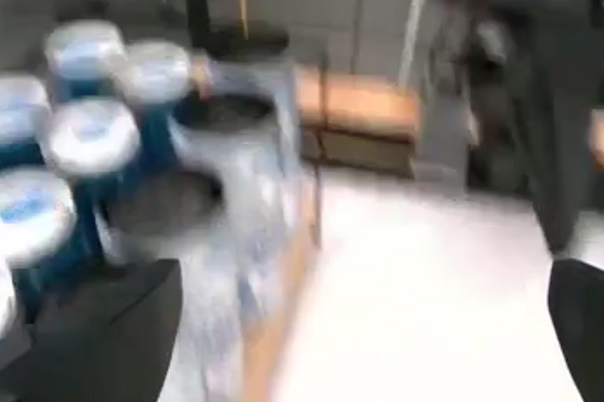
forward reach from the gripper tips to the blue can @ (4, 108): 21.8 centimetres.
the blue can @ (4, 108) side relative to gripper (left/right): Left.
